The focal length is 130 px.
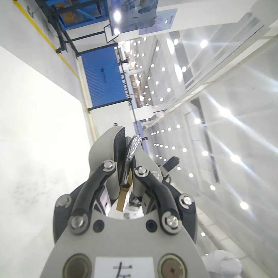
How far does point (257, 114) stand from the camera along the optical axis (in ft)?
15.576

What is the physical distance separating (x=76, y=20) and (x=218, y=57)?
525.8 cm

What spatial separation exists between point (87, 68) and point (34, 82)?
135.04 inches

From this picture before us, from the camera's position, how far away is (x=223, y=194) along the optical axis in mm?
6496

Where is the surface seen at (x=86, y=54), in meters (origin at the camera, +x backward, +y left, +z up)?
(-3.111, 1.349, 2.190)

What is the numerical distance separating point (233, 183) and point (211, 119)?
315.3 cm

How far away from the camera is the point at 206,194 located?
7.495 m

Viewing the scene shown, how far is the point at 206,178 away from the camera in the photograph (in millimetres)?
7275

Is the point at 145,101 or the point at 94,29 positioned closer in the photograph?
the point at 94,29

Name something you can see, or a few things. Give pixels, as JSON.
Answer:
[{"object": "silver shackle", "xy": [132, 146]}]

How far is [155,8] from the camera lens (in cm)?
195.4

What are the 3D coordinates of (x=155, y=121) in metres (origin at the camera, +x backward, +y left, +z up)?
(-9.367, -1.197, 1.320)

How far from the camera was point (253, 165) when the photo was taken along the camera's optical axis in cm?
507.4

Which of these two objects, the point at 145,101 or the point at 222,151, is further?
the point at 145,101

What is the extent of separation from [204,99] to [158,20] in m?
4.822

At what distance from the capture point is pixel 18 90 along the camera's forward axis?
0.257 metres

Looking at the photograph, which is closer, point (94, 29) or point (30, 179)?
point (30, 179)

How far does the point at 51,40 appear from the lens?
1807mm
